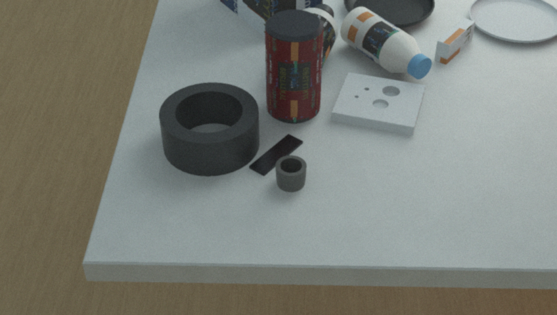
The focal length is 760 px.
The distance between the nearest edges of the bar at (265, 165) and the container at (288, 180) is 1.3cm.
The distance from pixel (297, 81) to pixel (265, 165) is 10.3cm.
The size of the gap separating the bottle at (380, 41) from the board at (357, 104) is 0.7cm.
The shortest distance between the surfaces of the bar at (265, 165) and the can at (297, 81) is 2.0cm.
